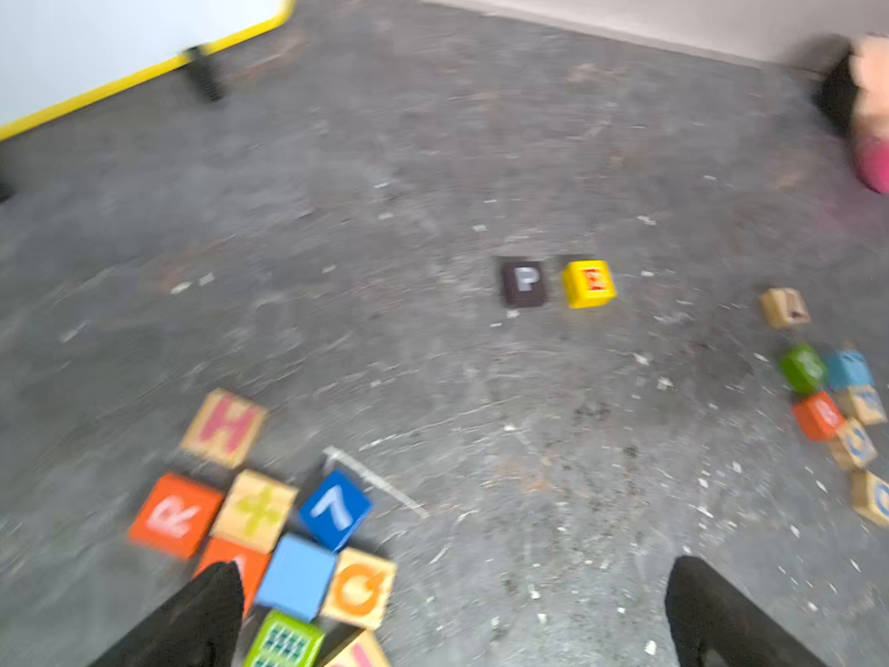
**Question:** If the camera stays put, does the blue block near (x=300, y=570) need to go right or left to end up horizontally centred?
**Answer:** Right

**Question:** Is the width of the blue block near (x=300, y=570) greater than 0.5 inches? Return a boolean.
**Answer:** True

